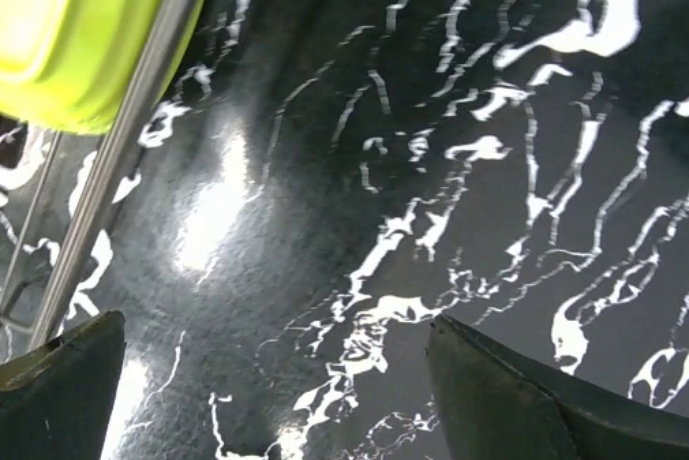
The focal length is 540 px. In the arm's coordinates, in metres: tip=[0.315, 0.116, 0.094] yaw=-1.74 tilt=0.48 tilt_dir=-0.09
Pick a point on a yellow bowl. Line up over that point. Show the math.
Yellow bowl: pixel (26, 17)
Where the gripper would land: (279, 223)
Gap right in the picture ≈ -0.059 m
Gap up in the picture ≈ 0.080 m
Picture right, in the arm's axes = (cos(yaw), sin(yaw)) = (cos(-1.74), sin(-1.74)) = (-0.168, -0.986)
Picture up, in the arm's axes = (-sin(yaw), cos(yaw)) = (0.986, -0.168)
Move = gap right × picture right + gap up × picture up = -0.059 × (-0.168, -0.986) + 0.080 × (0.986, -0.168) = (0.089, 0.045) m
Target = tip + move = (0.315, 0.116) + (0.089, 0.045) = (0.404, 0.161) m
Length of the move = √(0.089² + 0.045²) = 0.100 m
Already lined up (within 0.02 m)? 0.100 ≥ 0.02, so no
